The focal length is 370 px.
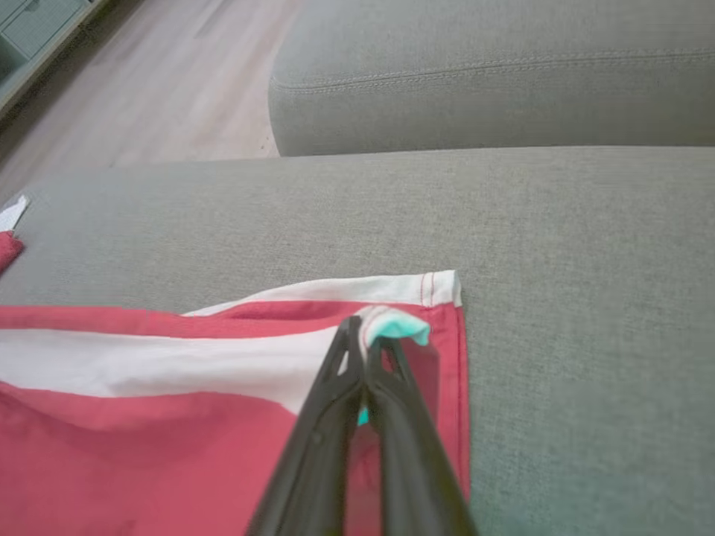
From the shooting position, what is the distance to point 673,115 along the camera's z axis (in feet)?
1.060

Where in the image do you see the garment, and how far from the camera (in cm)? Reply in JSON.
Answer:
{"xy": [108, 439], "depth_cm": 18.0}

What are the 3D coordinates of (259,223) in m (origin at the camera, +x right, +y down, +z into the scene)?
(-0.075, -0.033, 0.284)

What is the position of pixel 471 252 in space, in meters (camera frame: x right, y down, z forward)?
(0.065, -0.009, 0.211)

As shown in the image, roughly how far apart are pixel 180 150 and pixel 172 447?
1.189 m

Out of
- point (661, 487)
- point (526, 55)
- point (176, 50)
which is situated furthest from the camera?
point (176, 50)

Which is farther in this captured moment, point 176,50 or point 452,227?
point 176,50

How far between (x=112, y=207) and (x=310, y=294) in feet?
0.952

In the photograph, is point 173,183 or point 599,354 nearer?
point 599,354

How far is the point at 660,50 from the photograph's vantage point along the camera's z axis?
307 millimetres

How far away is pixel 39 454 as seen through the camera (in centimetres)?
18.6

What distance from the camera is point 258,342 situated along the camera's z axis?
0.187 meters

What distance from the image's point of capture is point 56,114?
5.687ft

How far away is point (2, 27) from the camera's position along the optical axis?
1.592 m

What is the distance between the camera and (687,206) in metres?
0.192

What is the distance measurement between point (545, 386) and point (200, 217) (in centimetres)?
28.3

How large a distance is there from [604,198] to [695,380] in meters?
0.109

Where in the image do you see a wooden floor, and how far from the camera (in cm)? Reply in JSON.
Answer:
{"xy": [167, 83], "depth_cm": 146.7}

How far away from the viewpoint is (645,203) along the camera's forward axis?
200mm
